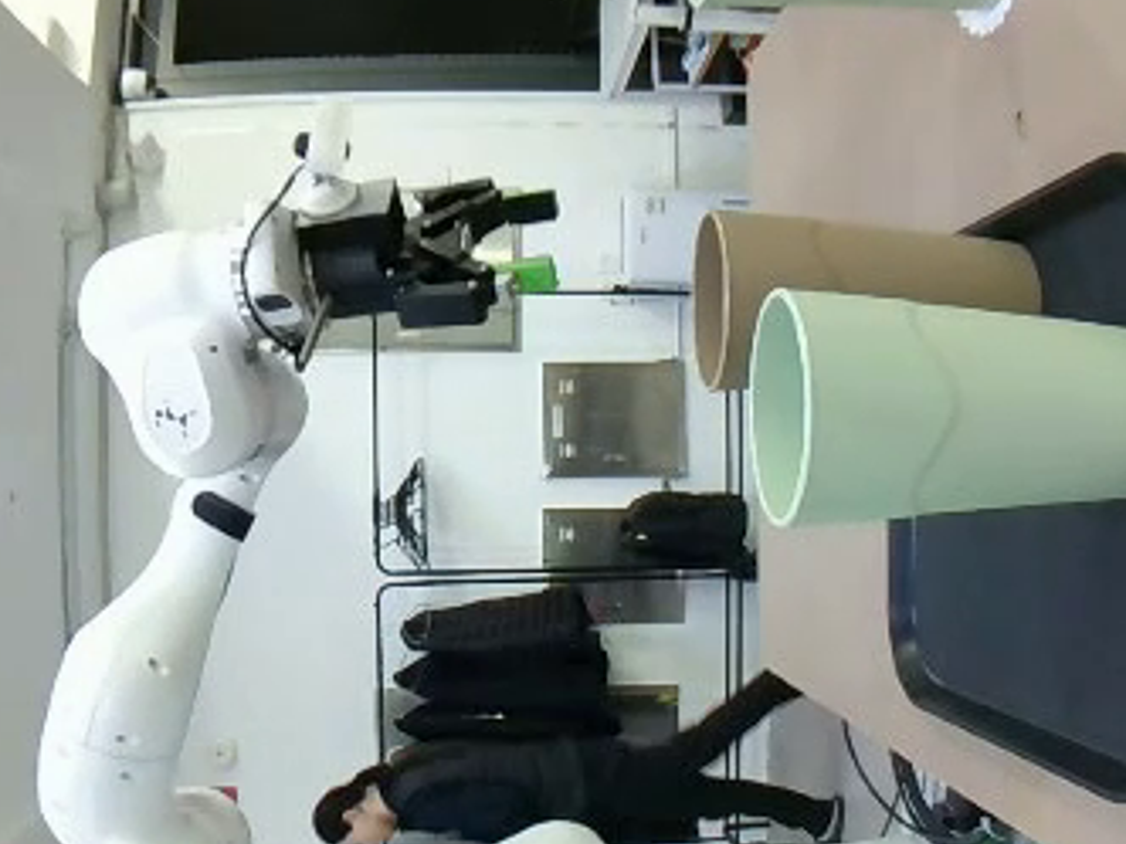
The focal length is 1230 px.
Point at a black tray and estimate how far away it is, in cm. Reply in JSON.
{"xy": [1042, 625], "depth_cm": 55.3}
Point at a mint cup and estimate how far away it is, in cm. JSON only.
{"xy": [893, 408], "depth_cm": 39.8}
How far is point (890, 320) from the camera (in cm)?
40.6
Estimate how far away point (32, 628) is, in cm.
389.7
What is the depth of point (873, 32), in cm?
74.6
